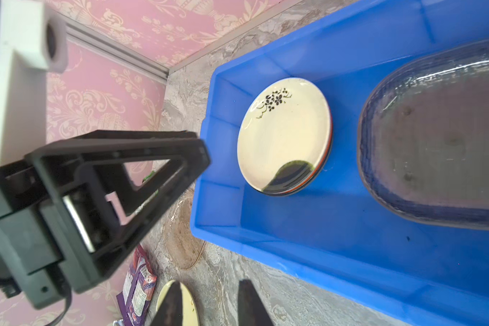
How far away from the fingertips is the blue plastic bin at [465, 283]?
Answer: 0.246 meters
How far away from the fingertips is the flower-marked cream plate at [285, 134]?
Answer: 0.279 meters
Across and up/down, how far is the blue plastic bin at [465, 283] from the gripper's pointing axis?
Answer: 0.216 meters to the right; 0.093 meters down
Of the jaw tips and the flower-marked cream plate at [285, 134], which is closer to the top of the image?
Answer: the flower-marked cream plate at [285, 134]
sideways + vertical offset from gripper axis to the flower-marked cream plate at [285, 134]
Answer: 0.110 meters to the right; 0.041 meters down
